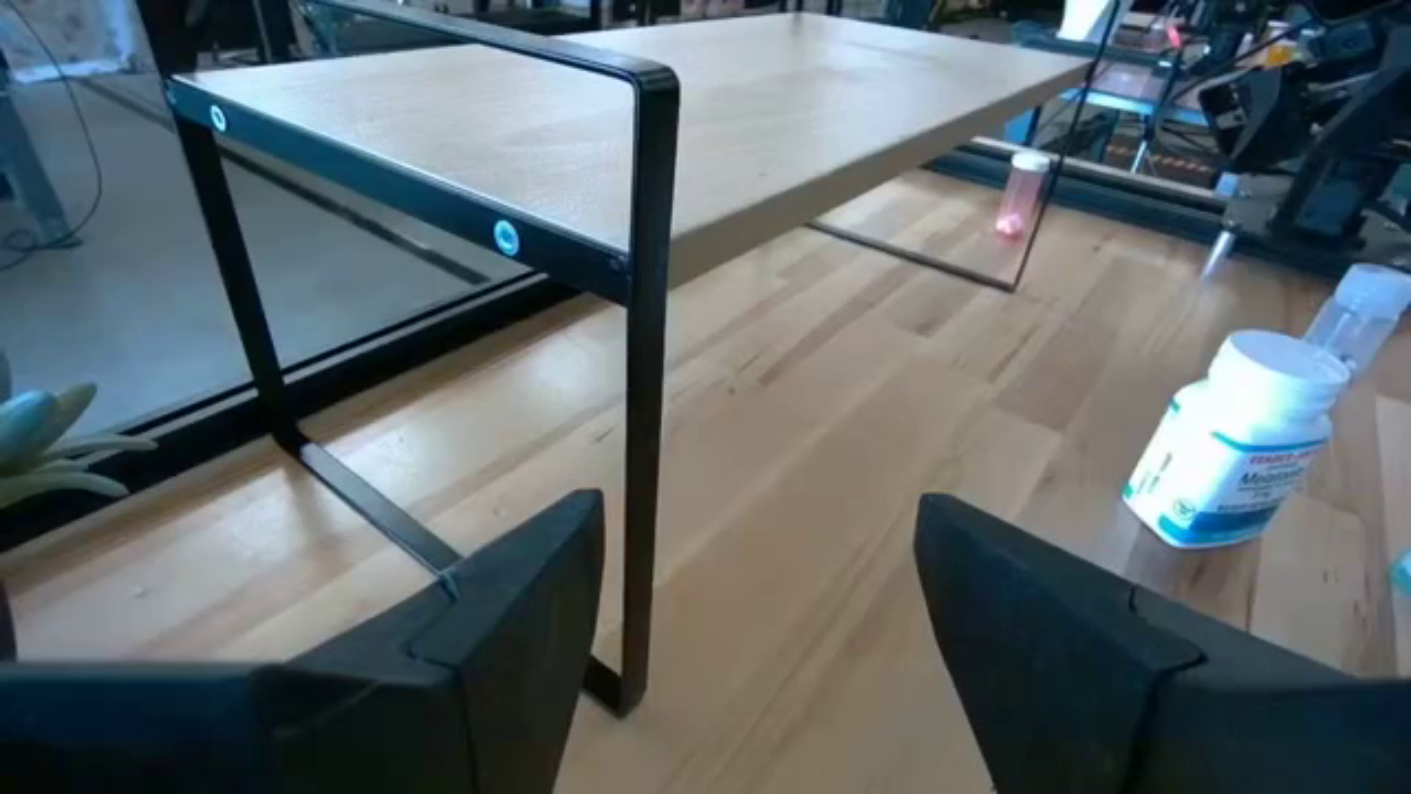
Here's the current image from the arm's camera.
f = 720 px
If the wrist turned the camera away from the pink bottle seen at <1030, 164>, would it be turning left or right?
left
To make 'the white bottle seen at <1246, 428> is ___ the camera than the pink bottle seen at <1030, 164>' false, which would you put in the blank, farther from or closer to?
farther from
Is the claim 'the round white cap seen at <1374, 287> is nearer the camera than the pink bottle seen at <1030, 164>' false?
no
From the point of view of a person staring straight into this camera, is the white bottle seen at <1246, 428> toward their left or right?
left
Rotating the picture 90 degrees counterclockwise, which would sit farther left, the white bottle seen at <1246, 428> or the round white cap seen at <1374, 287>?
the round white cap
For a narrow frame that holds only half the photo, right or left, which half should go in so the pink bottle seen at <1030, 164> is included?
right
